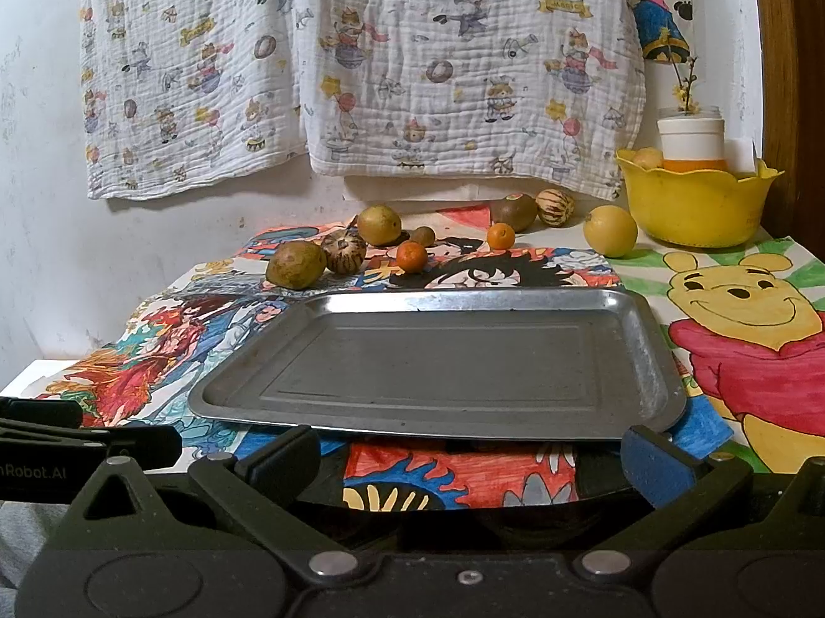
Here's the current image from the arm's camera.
Which way, right or left, should you tell someone standing in front of the camera and facing it to turn so the yellow-green fruit near (x=608, y=229) is straight ahead?
A) right B) left
B)

To crop this photo so the yellow-green fruit near (x=608, y=229) stays in but the yellow fruit near (x=380, y=226) is cut off, which side should I trim from, right or left?
A) left B) right
A)

Would denying that the yellow fruit near (x=380, y=226) is to the left of the white jar near (x=691, y=137) be a mistake?
A) no B) yes
B)

With x growing to the right, is centre_x minus the white jar near (x=691, y=137)'s x greater than zero?
A) no B) yes
A)

